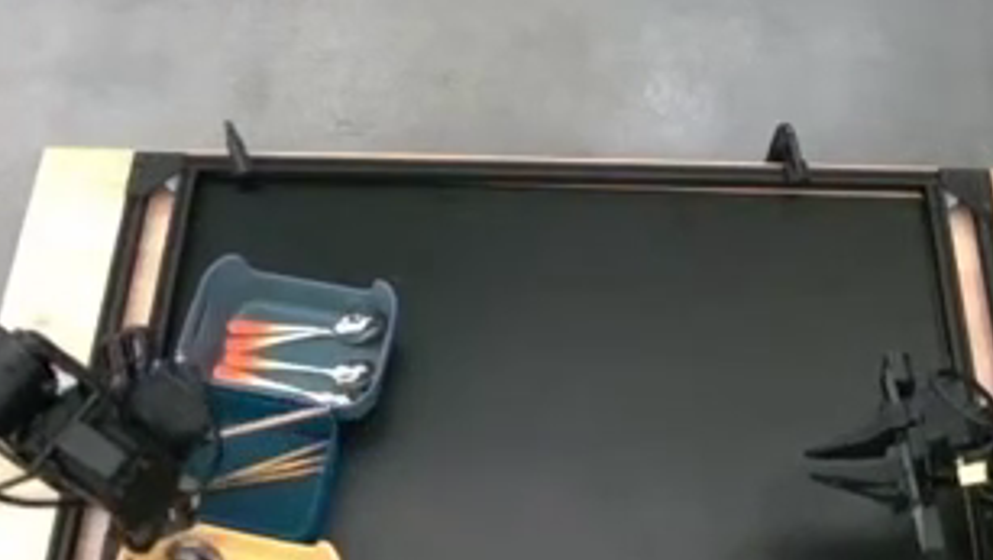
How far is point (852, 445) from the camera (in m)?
0.872
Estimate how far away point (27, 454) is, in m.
0.720
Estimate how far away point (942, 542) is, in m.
0.795
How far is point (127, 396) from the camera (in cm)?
82.3
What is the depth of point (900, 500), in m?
0.833
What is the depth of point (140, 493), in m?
0.740
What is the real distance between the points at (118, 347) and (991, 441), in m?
0.728
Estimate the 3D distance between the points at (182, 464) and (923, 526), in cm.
60.7
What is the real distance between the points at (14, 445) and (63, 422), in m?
0.057
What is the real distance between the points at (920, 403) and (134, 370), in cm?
65.0
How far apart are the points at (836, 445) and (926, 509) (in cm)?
9.5
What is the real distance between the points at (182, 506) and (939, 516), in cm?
60.6
